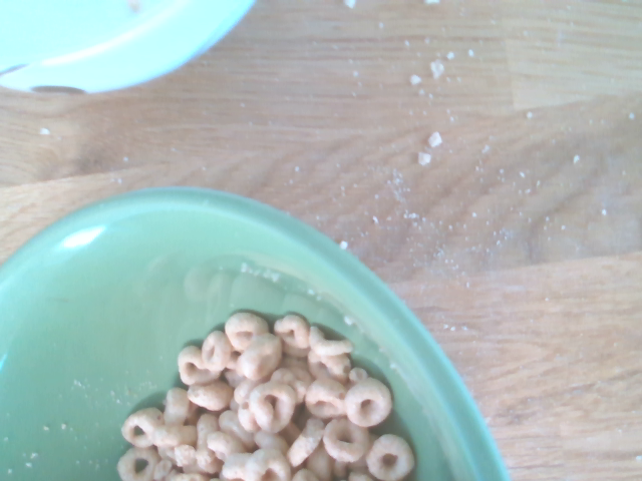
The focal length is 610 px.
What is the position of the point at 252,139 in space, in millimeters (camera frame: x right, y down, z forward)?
(-23, -31, 196)

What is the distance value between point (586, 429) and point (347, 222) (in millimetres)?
97

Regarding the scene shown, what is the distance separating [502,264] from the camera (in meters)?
0.19

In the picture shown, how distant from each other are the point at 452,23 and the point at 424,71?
0.66 inches

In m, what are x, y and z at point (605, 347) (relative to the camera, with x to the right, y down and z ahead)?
(0.086, 0.034, 0.188)

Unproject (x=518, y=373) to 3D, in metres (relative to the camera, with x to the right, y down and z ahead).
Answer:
(0.060, 0.043, 0.190)

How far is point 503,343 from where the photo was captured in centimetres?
19.0

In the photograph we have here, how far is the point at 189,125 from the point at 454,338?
109 millimetres

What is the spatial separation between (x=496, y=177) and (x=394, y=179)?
3.1 centimetres

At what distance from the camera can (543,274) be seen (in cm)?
18.9

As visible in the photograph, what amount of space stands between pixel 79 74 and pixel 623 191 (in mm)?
157

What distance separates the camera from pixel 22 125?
0.659 ft

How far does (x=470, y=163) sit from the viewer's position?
0.626ft

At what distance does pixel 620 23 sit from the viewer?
0.19m

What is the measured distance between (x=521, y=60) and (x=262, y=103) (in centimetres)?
8.2

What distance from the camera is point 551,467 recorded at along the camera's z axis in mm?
189

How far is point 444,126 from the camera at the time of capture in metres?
0.19

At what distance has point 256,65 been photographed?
0.20 m
